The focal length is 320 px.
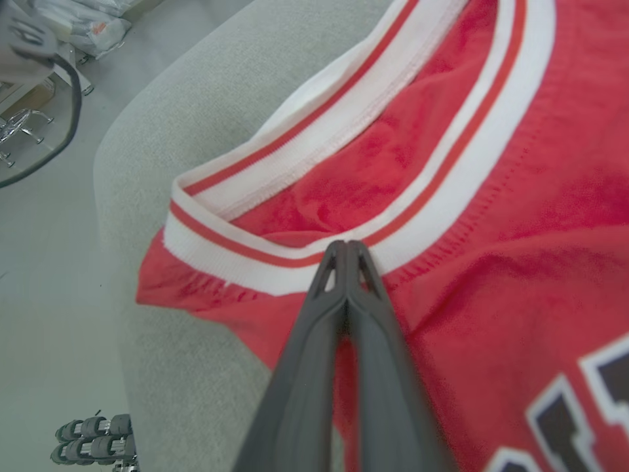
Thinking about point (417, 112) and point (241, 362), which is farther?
point (417, 112)

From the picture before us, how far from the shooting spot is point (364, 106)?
0.15 meters

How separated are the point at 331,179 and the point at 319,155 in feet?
0.05

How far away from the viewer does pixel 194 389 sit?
119mm

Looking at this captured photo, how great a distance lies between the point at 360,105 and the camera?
0.479ft

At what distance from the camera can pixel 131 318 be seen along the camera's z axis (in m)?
0.15

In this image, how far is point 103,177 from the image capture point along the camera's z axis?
224 millimetres

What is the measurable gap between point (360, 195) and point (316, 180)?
0.02 m

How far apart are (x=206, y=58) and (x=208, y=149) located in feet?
0.38

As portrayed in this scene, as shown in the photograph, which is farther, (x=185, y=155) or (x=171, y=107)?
(x=171, y=107)

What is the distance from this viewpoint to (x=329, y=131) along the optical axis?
0.15 m

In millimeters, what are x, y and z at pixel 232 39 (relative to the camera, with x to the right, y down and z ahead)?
(-64, -153, 254)

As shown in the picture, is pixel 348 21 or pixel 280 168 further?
pixel 348 21

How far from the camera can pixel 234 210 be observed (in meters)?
0.14

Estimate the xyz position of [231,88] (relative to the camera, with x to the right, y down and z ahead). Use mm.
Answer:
(-52, -93, 207)

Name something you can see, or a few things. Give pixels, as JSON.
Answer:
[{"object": "garment", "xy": [588, 163]}]

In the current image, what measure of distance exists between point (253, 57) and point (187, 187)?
12.3 centimetres

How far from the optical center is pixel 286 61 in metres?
0.20
